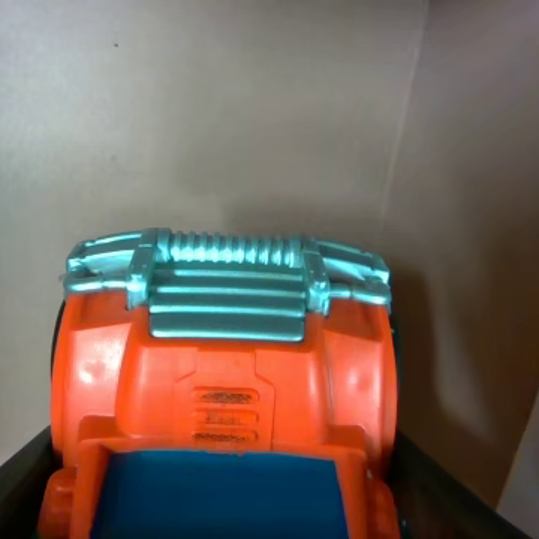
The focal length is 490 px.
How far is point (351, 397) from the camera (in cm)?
7.5
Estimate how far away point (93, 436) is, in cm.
7.2
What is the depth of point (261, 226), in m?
0.15
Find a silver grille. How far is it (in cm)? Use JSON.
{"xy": [228, 303], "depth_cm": 7.5}
